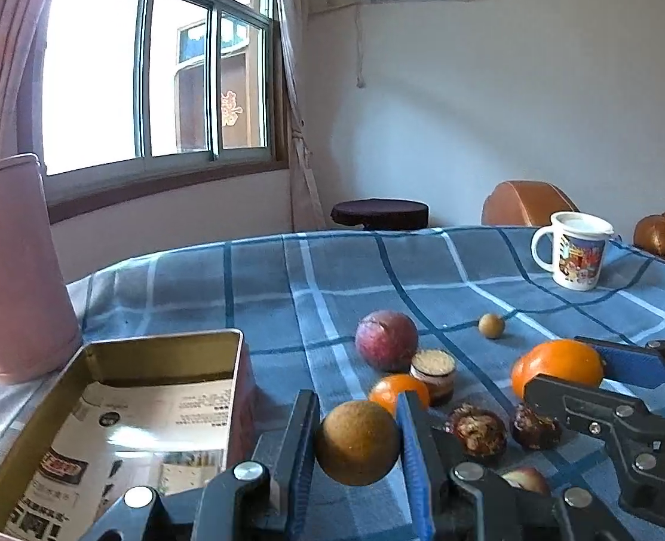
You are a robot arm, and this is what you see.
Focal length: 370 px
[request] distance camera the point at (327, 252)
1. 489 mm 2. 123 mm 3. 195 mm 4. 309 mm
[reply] 1
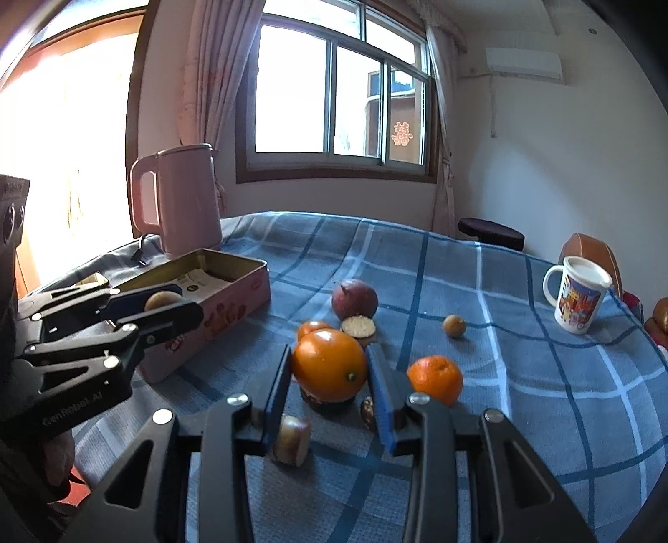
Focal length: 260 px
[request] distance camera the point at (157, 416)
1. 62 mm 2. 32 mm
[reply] 1
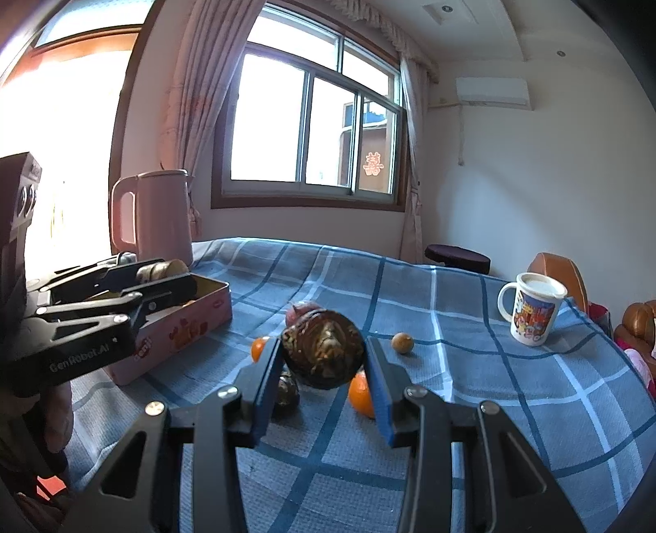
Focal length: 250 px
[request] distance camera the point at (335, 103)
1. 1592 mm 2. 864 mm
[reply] 1
